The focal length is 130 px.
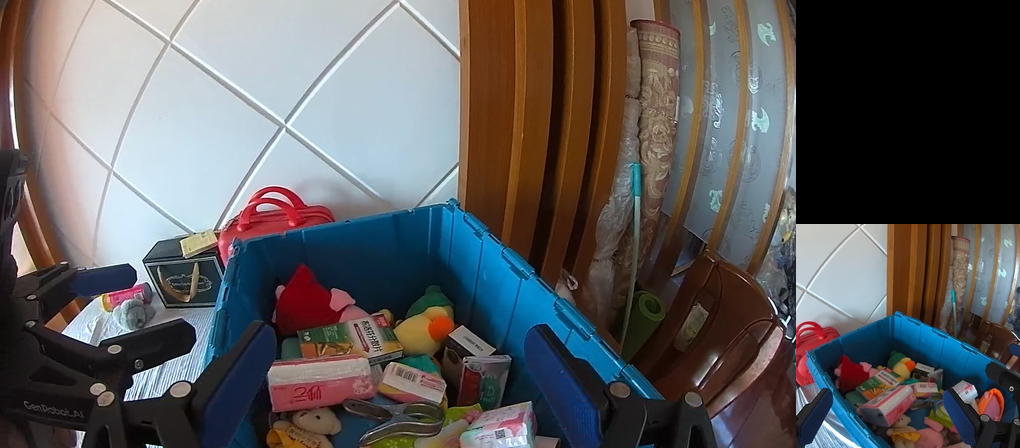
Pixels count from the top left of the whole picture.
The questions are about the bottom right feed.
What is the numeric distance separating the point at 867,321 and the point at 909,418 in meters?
0.66

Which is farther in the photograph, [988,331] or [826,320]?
[988,331]

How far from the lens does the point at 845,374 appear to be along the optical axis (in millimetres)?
368

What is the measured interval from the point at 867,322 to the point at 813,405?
0.78 m

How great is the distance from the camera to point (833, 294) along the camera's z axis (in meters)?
0.58

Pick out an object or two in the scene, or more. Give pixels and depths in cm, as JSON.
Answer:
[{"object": "pink pig plush", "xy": [925, 443], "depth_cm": 23.6}, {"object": "pink tissue pack", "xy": [889, 401], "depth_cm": 26.2}, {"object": "medicine box", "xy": [880, 383], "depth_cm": 39.8}, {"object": "blue plastic bin", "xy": [869, 349], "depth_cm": 51.9}]

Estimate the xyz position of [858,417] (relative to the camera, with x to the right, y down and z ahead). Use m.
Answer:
(-0.083, 0.141, 0.189)

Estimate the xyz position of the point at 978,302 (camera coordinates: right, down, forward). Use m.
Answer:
(0.759, -0.371, 1.269)

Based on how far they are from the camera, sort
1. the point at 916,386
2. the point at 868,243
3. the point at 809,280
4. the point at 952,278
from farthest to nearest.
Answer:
1. the point at 952,278
2. the point at 868,243
3. the point at 809,280
4. the point at 916,386

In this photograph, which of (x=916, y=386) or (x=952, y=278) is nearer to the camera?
(x=916, y=386)

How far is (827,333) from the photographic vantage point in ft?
1.71

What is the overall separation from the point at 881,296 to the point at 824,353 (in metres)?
0.54

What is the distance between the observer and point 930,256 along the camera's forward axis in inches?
28.72

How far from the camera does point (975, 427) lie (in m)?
0.06

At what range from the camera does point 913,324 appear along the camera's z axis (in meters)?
0.53

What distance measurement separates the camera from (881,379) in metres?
0.41

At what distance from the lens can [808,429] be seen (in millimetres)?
52

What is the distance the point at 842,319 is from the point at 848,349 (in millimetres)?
325
